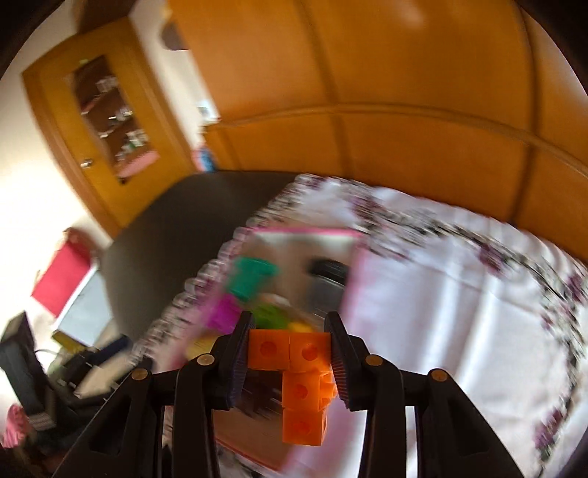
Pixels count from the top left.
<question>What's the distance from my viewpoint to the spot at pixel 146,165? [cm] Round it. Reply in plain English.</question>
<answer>The distance between the lens and the spot at pixel 146,165 is 148 cm.</answer>
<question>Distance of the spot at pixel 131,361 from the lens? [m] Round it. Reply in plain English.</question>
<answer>The spot at pixel 131,361 is at a depth of 0.29 m.</answer>
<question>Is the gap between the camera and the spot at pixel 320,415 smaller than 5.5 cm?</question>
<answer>No</answer>
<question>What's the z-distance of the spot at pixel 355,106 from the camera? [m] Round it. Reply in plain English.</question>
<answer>From the viewpoint of this photo, the spot at pixel 355,106 is 0.34 m away.</answer>
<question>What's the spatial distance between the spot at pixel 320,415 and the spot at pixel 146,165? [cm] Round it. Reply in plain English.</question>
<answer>The distance from the spot at pixel 320,415 to the spot at pixel 146,165 is 201 cm.</answer>
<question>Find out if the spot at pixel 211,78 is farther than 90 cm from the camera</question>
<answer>No</answer>
